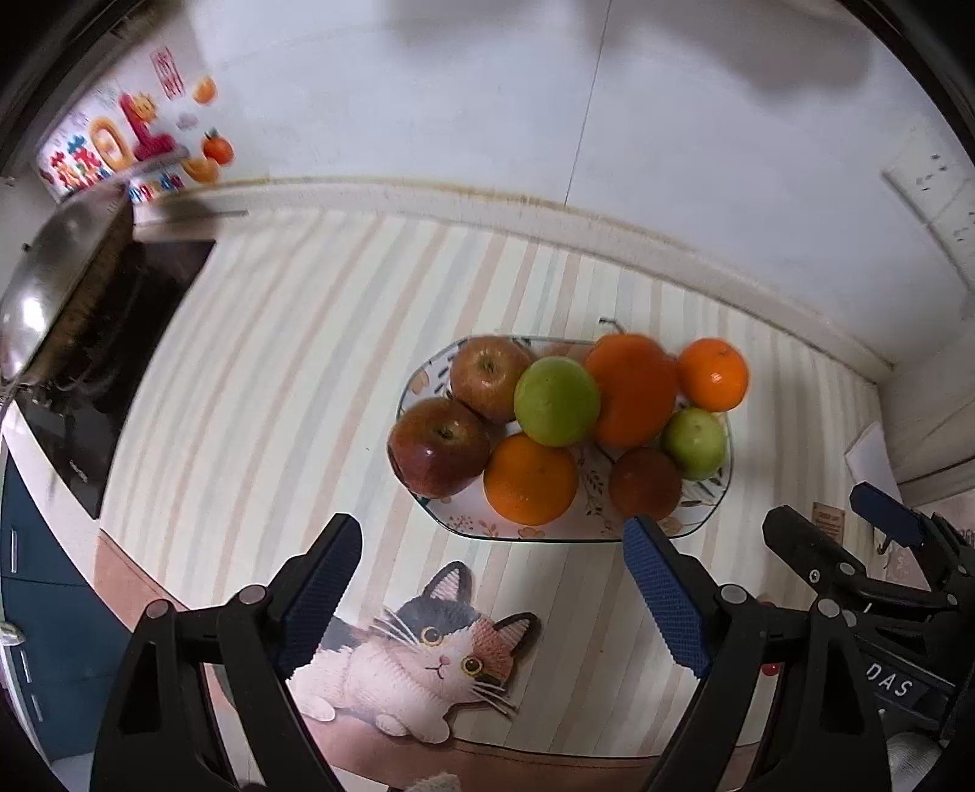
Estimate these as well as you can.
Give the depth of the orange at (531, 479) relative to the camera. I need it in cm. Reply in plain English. The z-distance from the camera to the orange at (531, 479) is 23.2 cm.
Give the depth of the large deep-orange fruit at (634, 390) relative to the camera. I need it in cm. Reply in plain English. The z-distance from the camera to the large deep-orange fruit at (634, 390) is 23.3 cm.
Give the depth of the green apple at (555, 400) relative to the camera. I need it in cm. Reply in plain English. The z-distance from the camera to the green apple at (555, 400) is 20.7 cm.
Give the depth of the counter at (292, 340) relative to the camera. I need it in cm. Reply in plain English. The z-distance from the camera to the counter at (292, 340) is 32.5 cm.
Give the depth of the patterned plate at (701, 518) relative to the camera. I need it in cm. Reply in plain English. The z-distance from the camera to the patterned plate at (701, 518) is 25.6 cm.
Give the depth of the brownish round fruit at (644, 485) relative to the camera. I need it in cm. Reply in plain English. The z-distance from the camera to the brownish round fruit at (644, 485) is 23.5 cm.
